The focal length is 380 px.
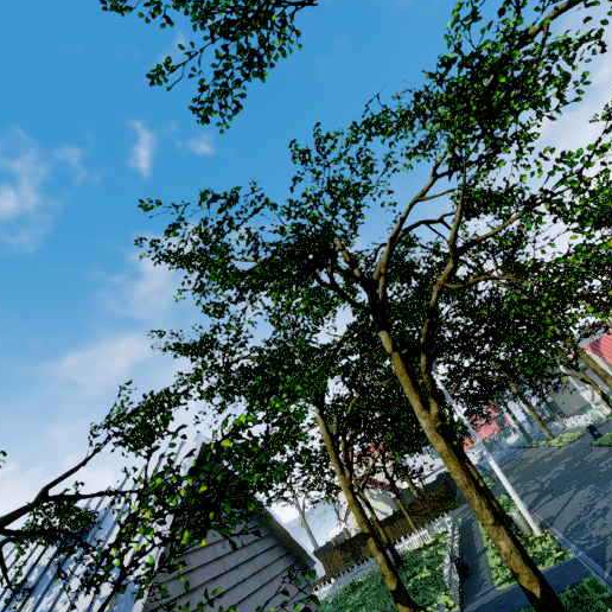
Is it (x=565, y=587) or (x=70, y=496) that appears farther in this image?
(x=565, y=587)

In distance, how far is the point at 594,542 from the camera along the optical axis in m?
12.5

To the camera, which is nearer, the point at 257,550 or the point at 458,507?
the point at 257,550

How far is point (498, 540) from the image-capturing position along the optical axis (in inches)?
349

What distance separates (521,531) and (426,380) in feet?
40.4

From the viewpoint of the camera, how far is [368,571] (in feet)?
99.7

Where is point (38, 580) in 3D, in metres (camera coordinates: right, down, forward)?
(-4.45, 4.56, 6.96)

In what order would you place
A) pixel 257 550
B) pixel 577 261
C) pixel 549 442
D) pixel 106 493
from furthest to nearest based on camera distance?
pixel 549 442 > pixel 257 550 > pixel 577 261 > pixel 106 493

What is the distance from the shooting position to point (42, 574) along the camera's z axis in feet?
23.1

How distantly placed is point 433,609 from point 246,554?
10854 millimetres

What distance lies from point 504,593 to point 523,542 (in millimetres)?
4632

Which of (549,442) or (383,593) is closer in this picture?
(383,593)

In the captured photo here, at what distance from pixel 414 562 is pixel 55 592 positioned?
893 inches

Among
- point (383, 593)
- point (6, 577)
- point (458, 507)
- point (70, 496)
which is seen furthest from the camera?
point (458, 507)

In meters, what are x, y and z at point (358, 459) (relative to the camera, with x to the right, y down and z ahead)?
(4.09, 11.31, 29.08)

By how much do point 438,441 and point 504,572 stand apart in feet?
28.1

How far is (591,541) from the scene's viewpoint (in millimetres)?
12774

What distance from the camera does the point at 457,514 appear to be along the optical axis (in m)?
33.5

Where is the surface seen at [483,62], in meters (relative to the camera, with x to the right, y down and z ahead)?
(2.60, -3.57, 5.17)

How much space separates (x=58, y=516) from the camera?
7.05m

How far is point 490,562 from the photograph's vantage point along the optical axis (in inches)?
636

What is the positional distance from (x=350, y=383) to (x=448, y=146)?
15.8 m

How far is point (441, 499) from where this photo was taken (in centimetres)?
3816
